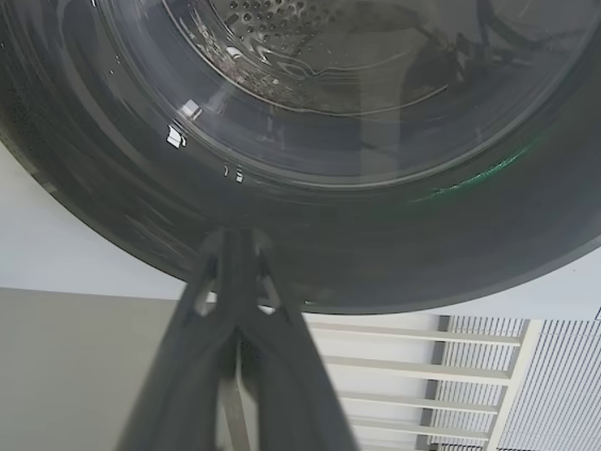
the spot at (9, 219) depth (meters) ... 0.421
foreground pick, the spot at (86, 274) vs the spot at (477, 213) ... spot at (477, 213)
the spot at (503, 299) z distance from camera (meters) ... 0.425
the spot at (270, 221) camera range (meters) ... 0.358
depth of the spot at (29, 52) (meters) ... 0.275
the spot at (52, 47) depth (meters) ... 0.279
